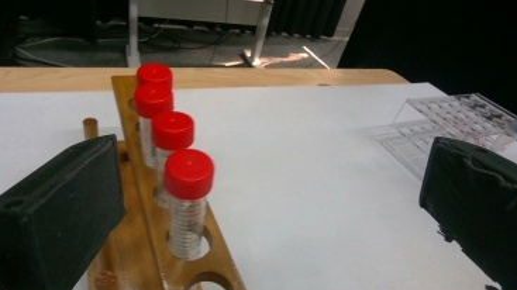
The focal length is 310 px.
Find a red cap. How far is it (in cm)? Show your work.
Pixel: (189, 164)
Opposite edges: (189, 149), (189, 199)
Apparent span = 199 - 149 = 50 px
Actual span ≈ 2.1 cm
Distance = focal length · actual span / apparent span = 310 · 2.1 / 50 = 13.0 cm
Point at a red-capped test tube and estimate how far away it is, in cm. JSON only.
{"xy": [154, 96], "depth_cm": 16.0}
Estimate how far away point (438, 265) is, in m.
0.279
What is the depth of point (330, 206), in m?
0.308
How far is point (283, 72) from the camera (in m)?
0.578
